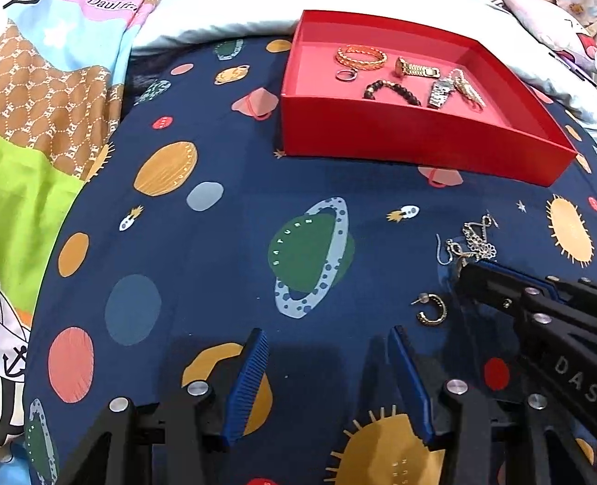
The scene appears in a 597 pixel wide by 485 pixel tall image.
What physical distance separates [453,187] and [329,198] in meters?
0.09

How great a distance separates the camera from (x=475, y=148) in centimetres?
16.5

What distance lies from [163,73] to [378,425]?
41.3 centimetres

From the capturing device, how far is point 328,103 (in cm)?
15.0

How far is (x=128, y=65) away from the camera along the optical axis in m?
0.31

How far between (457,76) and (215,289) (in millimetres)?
332

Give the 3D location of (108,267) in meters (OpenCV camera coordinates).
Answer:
(-0.123, 0.014, 0.154)

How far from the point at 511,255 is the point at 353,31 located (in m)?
0.32

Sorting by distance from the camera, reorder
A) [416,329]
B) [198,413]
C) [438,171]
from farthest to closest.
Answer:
[438,171] → [416,329] → [198,413]

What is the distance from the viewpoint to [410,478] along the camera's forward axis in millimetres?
96

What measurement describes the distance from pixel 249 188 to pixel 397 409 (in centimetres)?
15.4

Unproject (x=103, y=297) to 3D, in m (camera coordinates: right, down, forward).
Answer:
(-0.121, 0.031, 0.144)

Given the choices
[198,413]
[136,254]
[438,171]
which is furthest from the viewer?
[438,171]

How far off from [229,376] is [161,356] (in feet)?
0.23

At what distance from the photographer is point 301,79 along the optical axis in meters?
0.25

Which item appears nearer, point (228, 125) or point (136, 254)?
point (136, 254)

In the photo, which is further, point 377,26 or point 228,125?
point 377,26

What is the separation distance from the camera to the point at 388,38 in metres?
0.29

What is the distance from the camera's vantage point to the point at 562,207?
174 millimetres

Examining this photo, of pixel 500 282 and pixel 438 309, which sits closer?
pixel 500 282

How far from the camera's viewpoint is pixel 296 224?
165 millimetres

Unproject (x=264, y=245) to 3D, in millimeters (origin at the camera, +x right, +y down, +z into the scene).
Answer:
(-19, 2, 159)

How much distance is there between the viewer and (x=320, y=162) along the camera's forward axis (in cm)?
18.9
